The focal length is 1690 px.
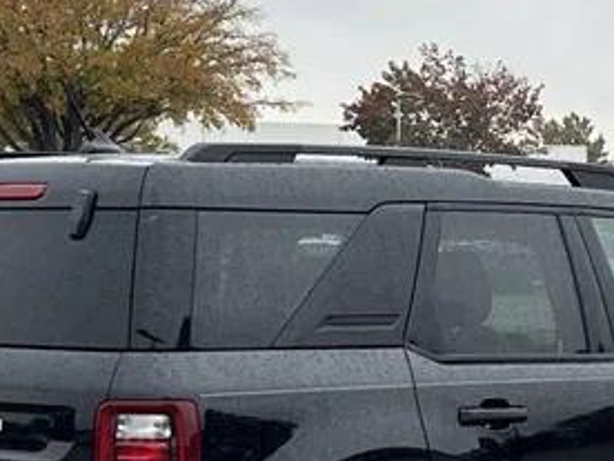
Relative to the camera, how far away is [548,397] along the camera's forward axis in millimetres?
5199

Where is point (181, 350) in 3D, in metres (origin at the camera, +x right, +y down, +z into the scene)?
(-0.34, 0.32, 4.54)

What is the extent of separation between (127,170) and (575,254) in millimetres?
1601

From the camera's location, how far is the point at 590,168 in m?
5.85

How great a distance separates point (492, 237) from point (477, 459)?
0.78 meters

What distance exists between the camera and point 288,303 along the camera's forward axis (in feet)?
15.8

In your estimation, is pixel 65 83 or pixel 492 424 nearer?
pixel 492 424

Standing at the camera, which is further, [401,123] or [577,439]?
[401,123]

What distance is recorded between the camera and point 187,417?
4.41m

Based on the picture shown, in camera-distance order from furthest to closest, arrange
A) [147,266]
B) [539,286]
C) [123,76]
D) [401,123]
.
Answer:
[401,123] → [123,76] → [539,286] → [147,266]

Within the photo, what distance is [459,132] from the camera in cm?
7132

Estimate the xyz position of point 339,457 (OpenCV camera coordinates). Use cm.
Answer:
(9, 63, 467)

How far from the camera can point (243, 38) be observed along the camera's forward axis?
40870mm

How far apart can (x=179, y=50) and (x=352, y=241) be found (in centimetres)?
3450

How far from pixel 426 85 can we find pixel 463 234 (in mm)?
67715

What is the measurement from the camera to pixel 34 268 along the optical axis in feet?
15.8

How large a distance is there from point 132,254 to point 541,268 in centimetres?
149

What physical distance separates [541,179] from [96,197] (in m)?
1.73

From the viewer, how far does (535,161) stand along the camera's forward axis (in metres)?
5.78

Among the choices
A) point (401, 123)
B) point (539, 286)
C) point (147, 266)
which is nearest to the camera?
point (147, 266)

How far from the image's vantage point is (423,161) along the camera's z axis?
553 cm

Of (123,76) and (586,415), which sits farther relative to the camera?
(123,76)

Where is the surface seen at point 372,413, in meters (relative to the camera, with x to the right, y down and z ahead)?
(0.19, 0.52, 4.78)
